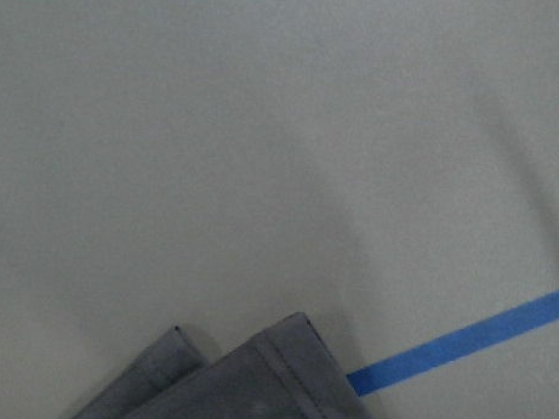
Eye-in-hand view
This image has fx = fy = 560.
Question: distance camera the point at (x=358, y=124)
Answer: Estimated at 0.211 meters.

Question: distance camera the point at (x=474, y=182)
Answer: Estimated at 0.208 meters.

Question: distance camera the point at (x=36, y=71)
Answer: Estimated at 0.224 meters.

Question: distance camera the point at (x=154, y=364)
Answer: Estimated at 0.222 meters.

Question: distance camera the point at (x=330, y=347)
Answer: Estimated at 0.213 meters.

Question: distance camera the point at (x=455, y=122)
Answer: Estimated at 0.208 meters.

